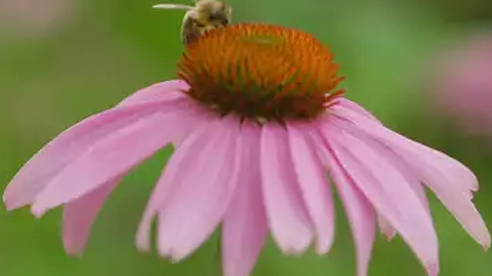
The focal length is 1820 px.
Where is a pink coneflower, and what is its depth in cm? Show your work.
Location: (252, 159)
Edges: (46, 147), (470, 172)
Size in pixels = √((470 - 46)² + (172 - 147)²) = 425 px
True size ≈ 6.8 cm
Distance = focal length × true size / size in pixels = 1820 × 6.8 / 425 = 29.1 cm
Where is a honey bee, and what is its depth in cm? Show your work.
Location: (199, 14)
Edges: (153, 7), (230, 8)
Size in pixels = √((230 - 153)² + (8 - 7)²) = 77 px
True size ≈ 1.5 cm
Distance = focal length × true size / size in pixels = 1820 × 1.5 / 77 = 35.5 cm
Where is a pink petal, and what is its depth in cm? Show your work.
Location: (74, 147)
Edges: (4, 192), (184, 99)
Size in pixels = √((184 - 4)² + (192 - 99)²) = 203 px
True size ≈ 3.2 cm
Distance = focal length × true size / size in pixels = 1820 × 3.2 / 203 = 28.7 cm
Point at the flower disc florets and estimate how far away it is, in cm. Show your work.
Location: (261, 72)
Edges: (179, 62), (340, 81)
Size in pixels = √((340 - 179)² + (81 - 62)²) = 162 px
True size ≈ 2.9 cm
Distance = focal length × true size / size in pixels = 1820 × 2.9 / 162 = 32.6 cm
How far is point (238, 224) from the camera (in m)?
0.27
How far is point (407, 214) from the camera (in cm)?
27.6
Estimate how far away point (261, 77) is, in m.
0.31
